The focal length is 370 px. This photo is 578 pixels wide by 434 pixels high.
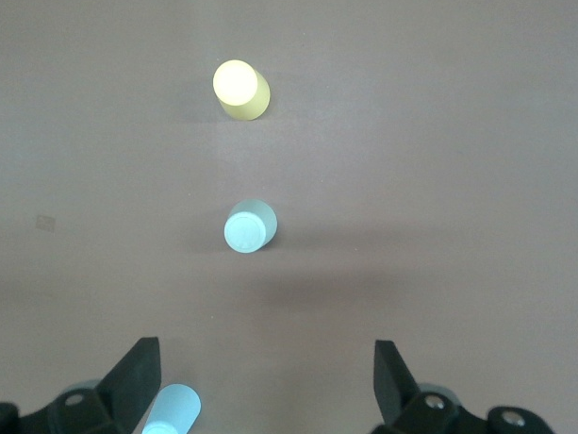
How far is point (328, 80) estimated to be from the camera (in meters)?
0.537

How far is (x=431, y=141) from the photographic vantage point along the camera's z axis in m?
0.543

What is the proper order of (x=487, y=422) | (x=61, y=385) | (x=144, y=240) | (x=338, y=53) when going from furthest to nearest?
(x=61, y=385)
(x=144, y=240)
(x=338, y=53)
(x=487, y=422)

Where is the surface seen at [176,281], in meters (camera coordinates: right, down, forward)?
(-0.180, 0.104, 0.588)

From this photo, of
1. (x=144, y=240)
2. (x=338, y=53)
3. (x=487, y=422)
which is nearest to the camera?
(x=487, y=422)

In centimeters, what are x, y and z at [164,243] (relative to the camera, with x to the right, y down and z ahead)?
(-19.7, 4.3, 58.0)

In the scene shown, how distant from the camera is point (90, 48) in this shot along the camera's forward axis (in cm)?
54.3

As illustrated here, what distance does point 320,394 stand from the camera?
1.987 feet

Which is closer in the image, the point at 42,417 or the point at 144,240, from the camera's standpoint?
the point at 42,417

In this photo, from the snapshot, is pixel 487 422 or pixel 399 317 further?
pixel 399 317

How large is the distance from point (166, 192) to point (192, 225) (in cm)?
6.4

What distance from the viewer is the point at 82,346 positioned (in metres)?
0.609

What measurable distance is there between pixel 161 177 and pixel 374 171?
1.074 ft

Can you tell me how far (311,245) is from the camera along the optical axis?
0.572 meters

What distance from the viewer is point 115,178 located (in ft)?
1.865

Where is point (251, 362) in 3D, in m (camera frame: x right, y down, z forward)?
(-0.062, 0.240, 0.602)

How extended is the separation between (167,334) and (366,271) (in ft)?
1.115

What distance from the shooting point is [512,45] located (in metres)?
0.520

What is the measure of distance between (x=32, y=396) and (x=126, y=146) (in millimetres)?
459

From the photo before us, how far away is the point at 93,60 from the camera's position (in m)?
0.545

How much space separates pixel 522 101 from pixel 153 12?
22.07 inches

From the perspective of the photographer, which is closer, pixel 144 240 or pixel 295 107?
pixel 295 107

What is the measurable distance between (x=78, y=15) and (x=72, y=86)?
0.102 m
